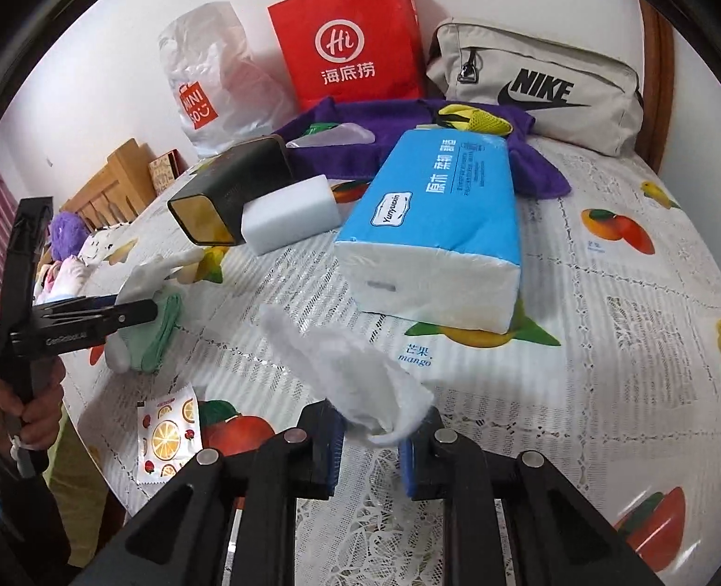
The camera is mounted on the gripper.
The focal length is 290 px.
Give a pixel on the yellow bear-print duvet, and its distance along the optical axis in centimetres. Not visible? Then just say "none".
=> none
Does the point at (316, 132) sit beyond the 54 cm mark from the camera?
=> No.
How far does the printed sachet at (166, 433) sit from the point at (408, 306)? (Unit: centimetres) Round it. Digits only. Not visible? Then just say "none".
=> 17
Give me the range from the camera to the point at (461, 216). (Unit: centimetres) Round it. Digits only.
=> 12
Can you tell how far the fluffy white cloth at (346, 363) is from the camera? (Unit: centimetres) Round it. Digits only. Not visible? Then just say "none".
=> 9
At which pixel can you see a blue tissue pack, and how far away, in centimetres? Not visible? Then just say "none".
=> (439, 214), 13 cm
